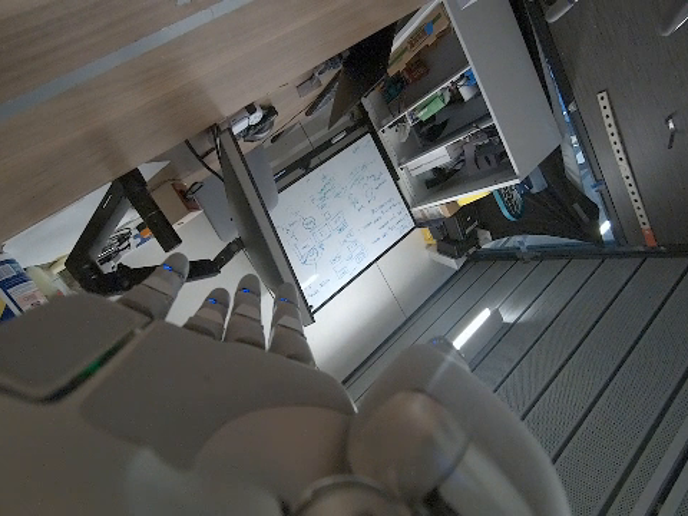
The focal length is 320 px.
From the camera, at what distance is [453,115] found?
7.439 feet

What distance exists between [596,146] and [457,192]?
0.743m

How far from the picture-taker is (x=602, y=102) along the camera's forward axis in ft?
6.074

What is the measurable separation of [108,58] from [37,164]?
14.9 centimetres

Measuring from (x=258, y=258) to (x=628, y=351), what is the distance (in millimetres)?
1840

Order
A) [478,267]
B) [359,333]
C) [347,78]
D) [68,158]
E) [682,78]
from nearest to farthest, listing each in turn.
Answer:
1. [68,158]
2. [347,78]
3. [682,78]
4. [359,333]
5. [478,267]

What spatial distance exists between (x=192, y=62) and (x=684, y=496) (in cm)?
174.3

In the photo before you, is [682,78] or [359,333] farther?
[359,333]

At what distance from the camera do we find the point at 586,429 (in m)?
1.432

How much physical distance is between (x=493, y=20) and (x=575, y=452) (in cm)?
194.2

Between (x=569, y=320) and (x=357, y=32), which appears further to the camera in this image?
(x=569, y=320)

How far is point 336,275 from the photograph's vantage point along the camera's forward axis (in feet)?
7.392

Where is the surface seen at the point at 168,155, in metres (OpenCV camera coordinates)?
(-0.439, -0.235, 0.752)

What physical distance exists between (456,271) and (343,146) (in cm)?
153.7

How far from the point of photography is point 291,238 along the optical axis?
212.7cm

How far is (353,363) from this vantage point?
258.4cm

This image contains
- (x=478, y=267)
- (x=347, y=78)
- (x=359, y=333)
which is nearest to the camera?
(x=347, y=78)

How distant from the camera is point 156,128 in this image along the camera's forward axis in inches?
15.91

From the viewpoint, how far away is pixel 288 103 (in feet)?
3.353

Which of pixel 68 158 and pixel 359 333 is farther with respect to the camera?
pixel 359 333

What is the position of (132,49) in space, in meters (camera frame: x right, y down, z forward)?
(-0.180, -0.163, 0.255)

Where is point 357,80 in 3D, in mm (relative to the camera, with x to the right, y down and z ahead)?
(31, -446, 887)

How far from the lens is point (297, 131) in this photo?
2.183 metres
